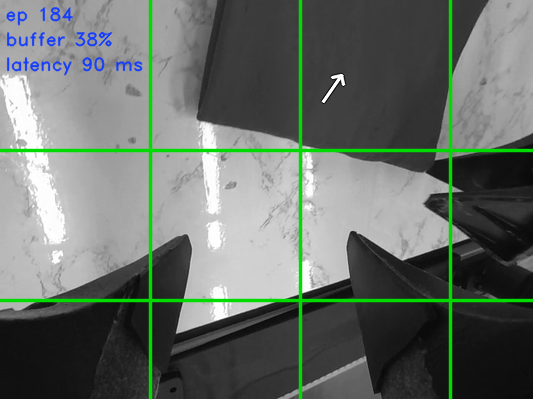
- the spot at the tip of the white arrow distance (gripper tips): 7.0 inches
